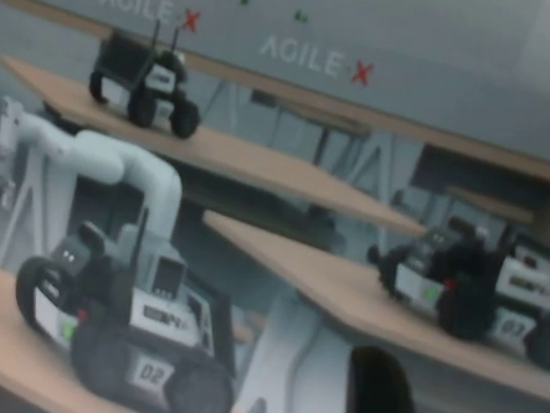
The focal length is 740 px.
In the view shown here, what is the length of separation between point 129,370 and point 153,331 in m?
0.013

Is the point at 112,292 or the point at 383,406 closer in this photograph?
the point at 383,406

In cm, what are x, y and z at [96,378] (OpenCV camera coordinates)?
(-4.3, 4.2, 18.0)

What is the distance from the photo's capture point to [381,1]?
0.424ft

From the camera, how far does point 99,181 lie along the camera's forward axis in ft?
0.549

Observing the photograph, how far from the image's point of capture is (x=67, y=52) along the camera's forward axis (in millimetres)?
165

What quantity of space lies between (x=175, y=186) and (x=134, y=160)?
0.012m

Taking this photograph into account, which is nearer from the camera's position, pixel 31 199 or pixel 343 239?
pixel 343 239

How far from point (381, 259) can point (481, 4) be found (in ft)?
0.156

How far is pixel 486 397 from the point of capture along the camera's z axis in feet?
0.444

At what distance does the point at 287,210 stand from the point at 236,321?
2.8cm

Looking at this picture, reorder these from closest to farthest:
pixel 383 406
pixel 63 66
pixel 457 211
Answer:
pixel 383 406, pixel 457 211, pixel 63 66

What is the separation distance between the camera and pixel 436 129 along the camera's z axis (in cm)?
13.0

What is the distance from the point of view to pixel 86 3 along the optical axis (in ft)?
0.527

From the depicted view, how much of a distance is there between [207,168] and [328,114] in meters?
0.029

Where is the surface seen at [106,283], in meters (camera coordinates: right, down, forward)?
(-0.039, 0.018, 0.172)

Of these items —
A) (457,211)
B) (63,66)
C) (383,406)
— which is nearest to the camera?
(383,406)

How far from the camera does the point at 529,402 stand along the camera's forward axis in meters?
0.132

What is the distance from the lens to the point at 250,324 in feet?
0.509

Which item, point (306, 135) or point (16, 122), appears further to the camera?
point (16, 122)

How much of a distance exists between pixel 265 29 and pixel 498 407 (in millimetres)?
80

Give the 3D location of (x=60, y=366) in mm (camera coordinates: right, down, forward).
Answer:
(-54, 40, 186)

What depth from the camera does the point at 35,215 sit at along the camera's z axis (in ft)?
0.588
